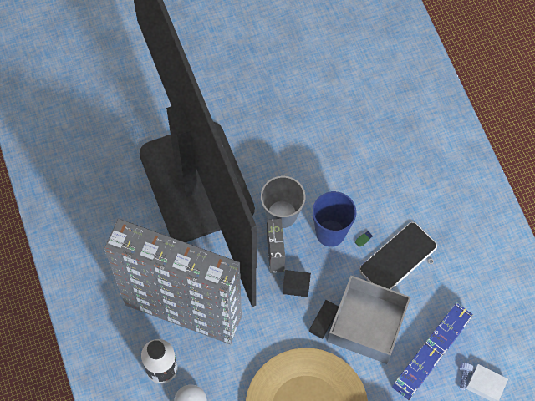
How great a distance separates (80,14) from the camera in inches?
89.11

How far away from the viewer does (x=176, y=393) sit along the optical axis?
1.926 m

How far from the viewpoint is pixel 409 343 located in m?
2.006

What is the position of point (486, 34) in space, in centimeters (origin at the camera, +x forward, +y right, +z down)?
(301.9, 59.8, -45.2)

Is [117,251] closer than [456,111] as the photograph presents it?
Yes

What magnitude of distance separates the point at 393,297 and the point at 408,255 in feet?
0.329

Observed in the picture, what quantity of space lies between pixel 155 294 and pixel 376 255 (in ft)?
1.435

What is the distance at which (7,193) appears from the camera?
2.824m

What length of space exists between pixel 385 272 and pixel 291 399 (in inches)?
11.62

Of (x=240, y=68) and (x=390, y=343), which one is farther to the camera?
(x=240, y=68)

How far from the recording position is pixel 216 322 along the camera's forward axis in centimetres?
189.7

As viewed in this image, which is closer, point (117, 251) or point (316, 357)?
point (117, 251)

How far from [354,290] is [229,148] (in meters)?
0.368

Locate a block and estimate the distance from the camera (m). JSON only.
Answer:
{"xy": [296, 283], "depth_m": 2.007}

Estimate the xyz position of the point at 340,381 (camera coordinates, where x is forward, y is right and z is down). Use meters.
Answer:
(1.968, 0.130, 0.322)

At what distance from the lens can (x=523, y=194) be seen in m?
2.839

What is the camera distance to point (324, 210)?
205.0cm

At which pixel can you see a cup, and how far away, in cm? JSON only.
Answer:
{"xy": [282, 199], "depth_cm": 210.1}

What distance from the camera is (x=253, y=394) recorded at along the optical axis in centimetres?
194.9
